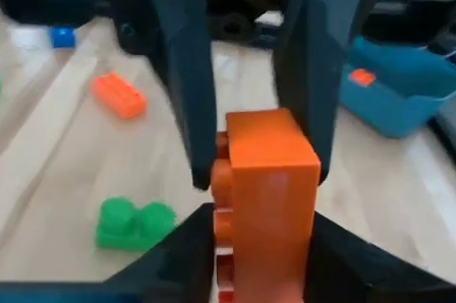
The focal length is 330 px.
A gripper closing on the orange block at 116,95 needs an opening of about 0.04 m.
The longest visible dimension of the orange block at 116,95 is 0.07 m.
Looking through the camera, the blue block at 61,44 is about 0.46 m away.
Relative to the camera, the orange block at 116,95 sits at a depth of 0.38 m.
